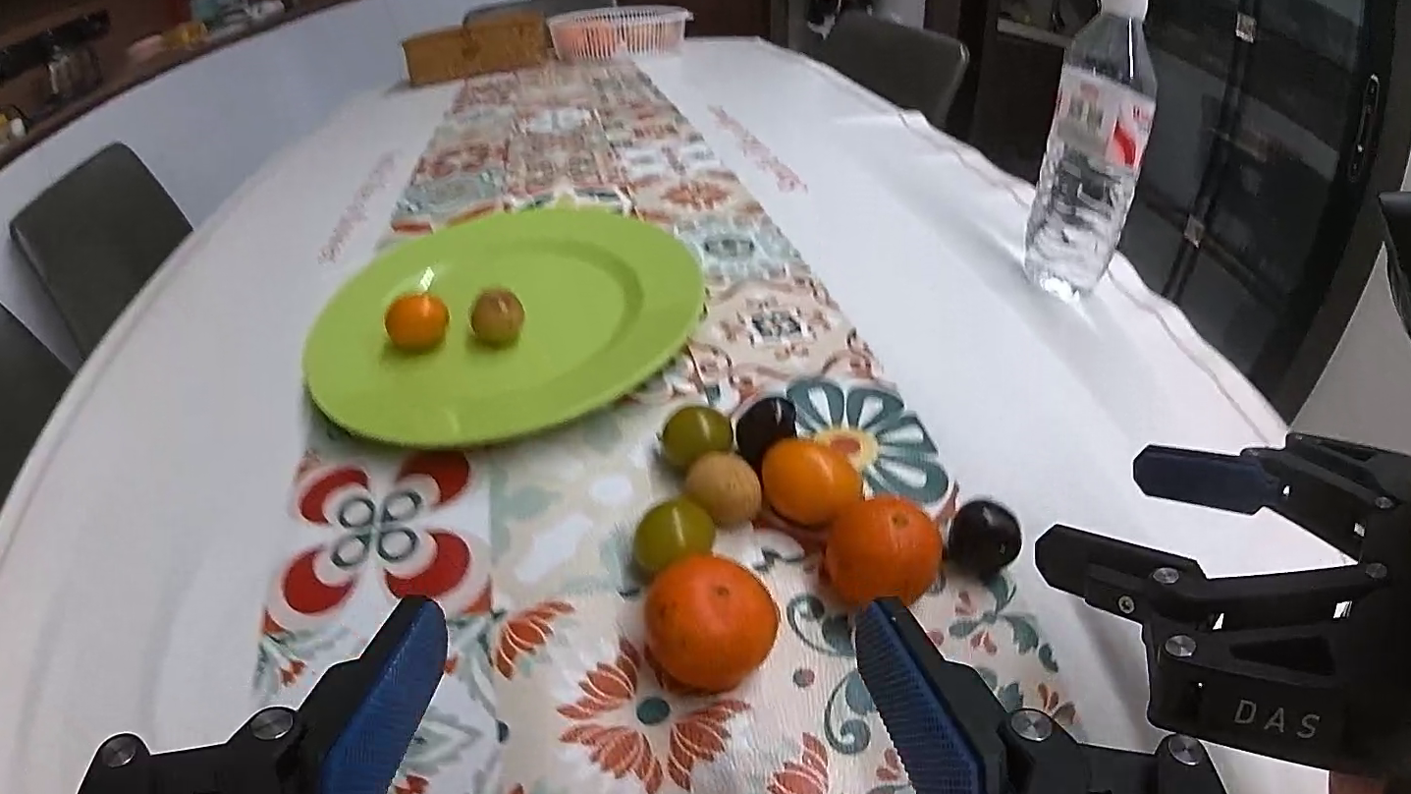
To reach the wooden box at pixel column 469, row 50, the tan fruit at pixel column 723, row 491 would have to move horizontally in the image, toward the left.
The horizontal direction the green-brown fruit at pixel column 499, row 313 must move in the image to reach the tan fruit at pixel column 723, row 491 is right.
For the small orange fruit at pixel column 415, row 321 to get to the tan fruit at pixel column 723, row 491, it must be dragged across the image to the right.
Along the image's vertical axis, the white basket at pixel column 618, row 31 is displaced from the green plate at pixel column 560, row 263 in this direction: up.
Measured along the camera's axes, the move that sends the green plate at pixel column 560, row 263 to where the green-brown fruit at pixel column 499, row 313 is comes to 2 cm left, 4 cm down and 7 cm back.
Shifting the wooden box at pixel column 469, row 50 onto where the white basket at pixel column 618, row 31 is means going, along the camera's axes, 26 cm right, 2 cm up and 1 cm forward.
